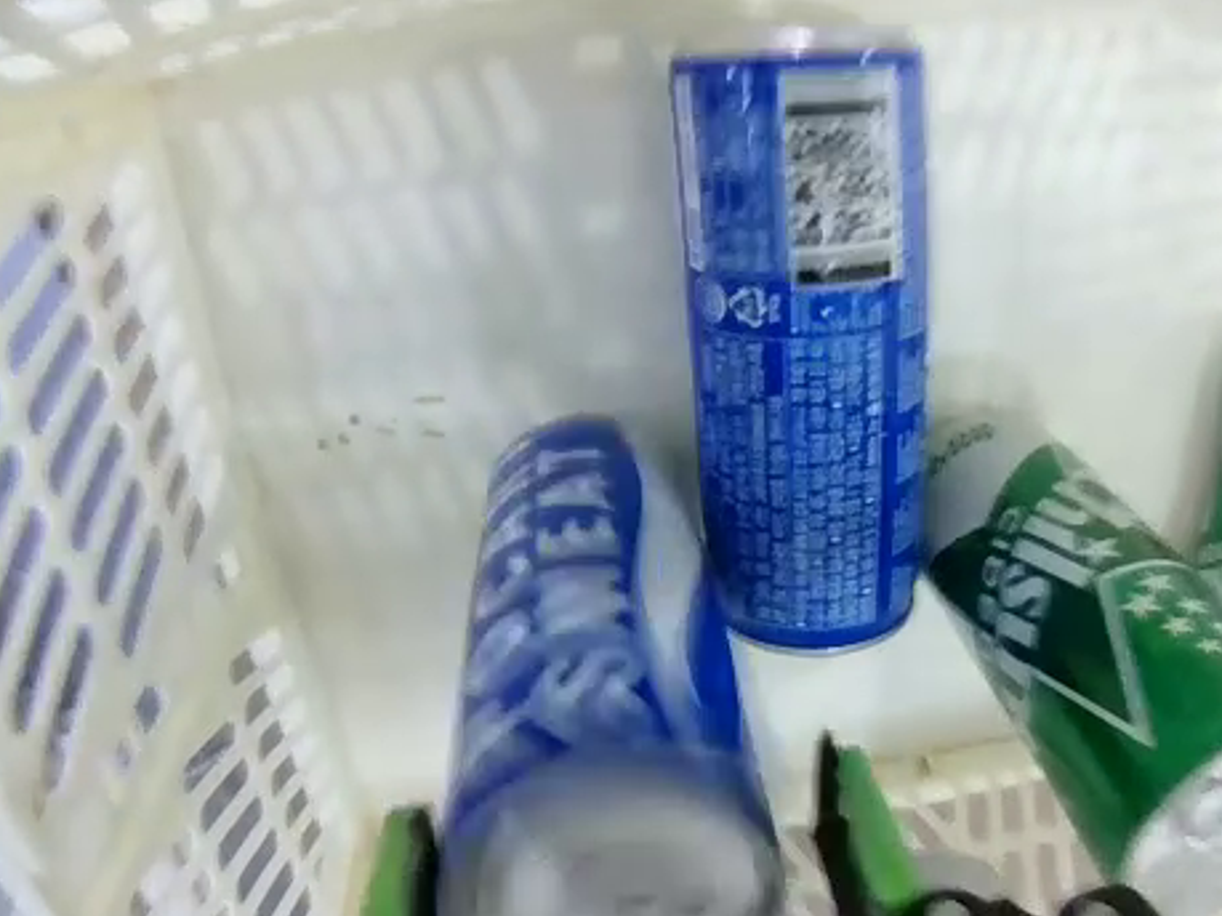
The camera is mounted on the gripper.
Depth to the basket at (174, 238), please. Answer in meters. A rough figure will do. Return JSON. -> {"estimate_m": 0.20}
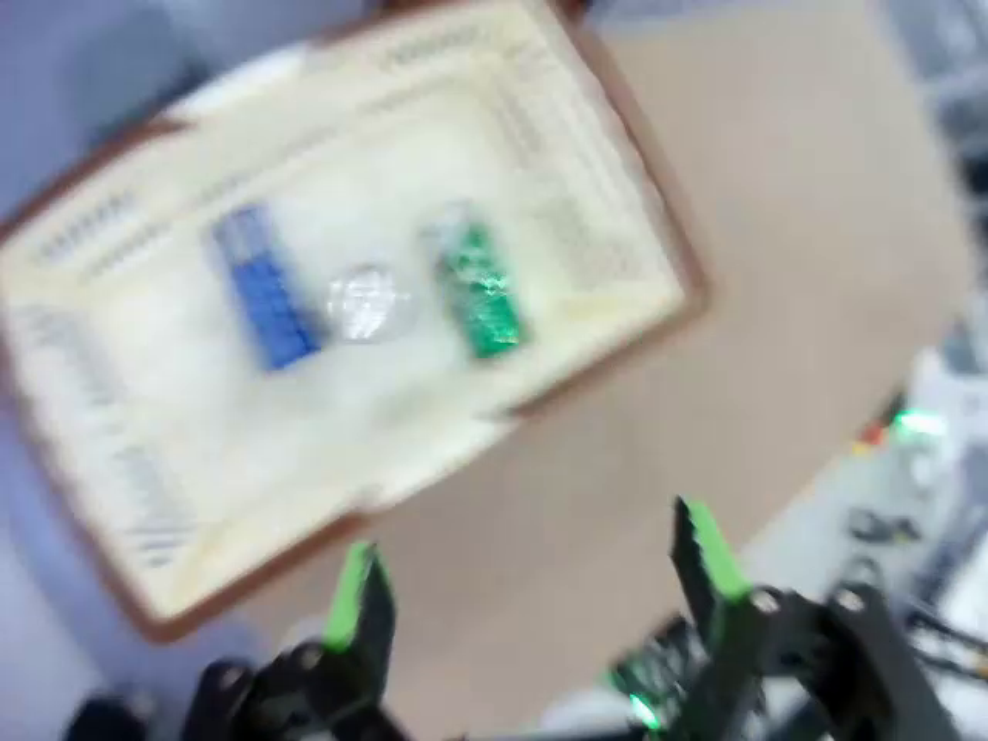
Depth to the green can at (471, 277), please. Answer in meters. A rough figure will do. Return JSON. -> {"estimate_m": 0.44}
